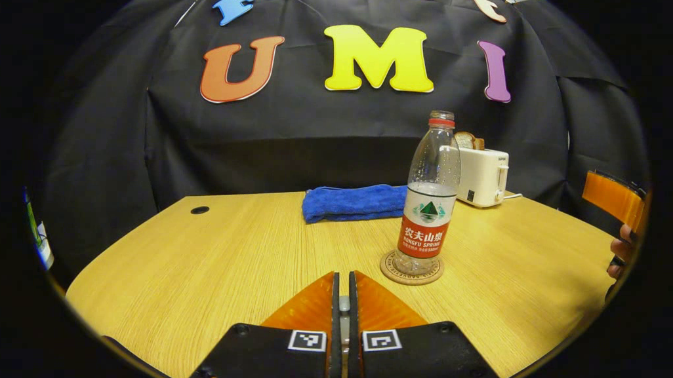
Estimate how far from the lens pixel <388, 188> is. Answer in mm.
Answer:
498
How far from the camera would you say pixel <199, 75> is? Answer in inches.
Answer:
19.5
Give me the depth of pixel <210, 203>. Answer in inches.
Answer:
19.7
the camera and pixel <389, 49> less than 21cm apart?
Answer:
No.
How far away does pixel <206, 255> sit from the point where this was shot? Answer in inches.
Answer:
10.4
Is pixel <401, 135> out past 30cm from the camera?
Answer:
Yes.
